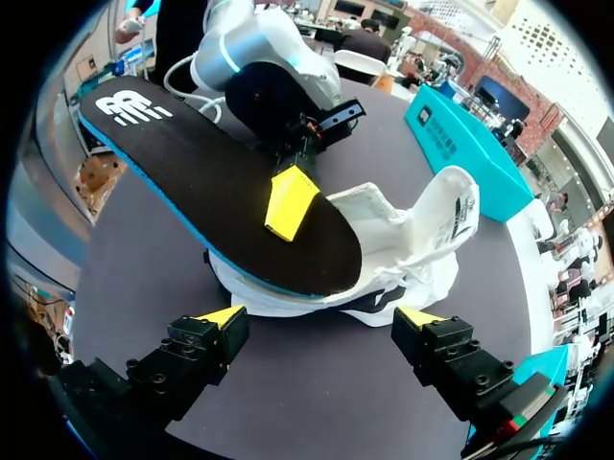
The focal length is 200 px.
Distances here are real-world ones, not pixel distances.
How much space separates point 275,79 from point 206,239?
135 millimetres

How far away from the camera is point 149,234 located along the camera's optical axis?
196mm

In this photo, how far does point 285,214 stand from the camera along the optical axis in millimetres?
109

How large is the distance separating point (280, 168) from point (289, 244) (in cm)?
4.8

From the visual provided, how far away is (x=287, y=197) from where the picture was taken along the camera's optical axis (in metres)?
0.109

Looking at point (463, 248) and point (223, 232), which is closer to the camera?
point (223, 232)

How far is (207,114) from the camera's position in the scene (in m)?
0.332

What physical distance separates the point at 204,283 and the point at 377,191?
19.8 centimetres

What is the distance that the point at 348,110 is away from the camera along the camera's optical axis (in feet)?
0.433

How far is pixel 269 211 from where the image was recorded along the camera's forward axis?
0.107 m

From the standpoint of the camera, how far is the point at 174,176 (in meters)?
0.068

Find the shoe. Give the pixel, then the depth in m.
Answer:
(413, 245), 0.164 m

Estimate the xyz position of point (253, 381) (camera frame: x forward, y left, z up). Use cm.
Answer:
(15.8, 6.9, -15.0)

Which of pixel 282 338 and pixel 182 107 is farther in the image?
pixel 282 338

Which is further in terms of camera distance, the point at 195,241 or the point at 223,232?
the point at 195,241

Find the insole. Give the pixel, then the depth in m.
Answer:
[211,177], 0.085 m

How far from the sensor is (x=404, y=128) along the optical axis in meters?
0.487

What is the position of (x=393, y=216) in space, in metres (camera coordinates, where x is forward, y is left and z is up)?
(0.160, -0.060, 0.016)

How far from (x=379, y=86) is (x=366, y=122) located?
1.897 m
